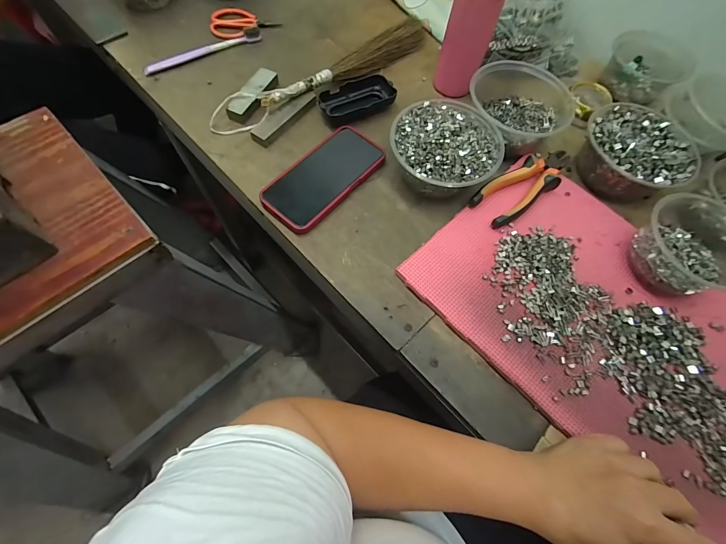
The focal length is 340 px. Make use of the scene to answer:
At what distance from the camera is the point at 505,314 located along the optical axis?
36.4 cm

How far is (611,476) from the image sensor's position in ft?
0.830

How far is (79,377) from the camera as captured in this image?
954 millimetres

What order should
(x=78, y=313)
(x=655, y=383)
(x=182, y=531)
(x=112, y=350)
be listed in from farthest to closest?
(x=112, y=350)
(x=78, y=313)
(x=655, y=383)
(x=182, y=531)

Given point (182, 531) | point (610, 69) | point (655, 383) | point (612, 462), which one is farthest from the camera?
point (610, 69)

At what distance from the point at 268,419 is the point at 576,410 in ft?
0.958

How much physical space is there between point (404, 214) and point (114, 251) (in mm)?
370

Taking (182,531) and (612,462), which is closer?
(182,531)

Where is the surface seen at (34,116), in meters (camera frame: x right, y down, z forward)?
(-0.480, -0.227, 0.490)

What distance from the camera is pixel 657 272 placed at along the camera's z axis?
14.51 inches

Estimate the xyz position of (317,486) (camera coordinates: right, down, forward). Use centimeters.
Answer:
(-2.7, 13.0, 20.4)

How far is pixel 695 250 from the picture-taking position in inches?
15.11

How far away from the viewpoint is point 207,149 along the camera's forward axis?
0.447 metres

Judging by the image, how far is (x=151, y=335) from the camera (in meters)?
1.007

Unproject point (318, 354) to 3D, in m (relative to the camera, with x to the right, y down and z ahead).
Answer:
(-0.140, 0.259, 1.053)

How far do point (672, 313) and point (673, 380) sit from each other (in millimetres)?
79

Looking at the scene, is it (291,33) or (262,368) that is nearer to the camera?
(291,33)

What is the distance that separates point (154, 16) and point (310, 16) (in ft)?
0.835

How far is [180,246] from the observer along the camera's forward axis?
38.70 inches

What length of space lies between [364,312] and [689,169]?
0.428m

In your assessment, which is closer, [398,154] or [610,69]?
[398,154]

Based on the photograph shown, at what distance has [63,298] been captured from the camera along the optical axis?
401 mm

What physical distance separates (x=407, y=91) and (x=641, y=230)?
0.369 m
